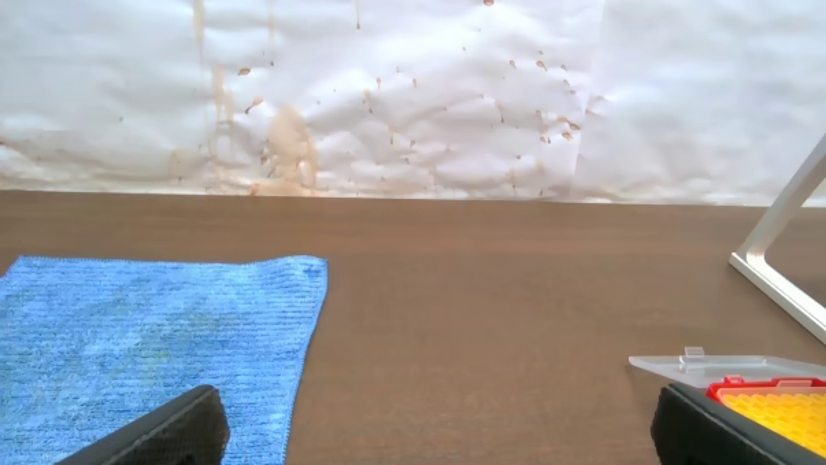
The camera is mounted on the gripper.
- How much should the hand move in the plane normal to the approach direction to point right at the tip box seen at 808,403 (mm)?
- right 212 millimetres, down 120 millimetres
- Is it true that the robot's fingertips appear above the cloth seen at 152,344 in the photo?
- no
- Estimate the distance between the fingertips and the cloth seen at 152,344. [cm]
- 33 centimetres
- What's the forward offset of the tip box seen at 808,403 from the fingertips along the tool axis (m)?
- 0.13 metres
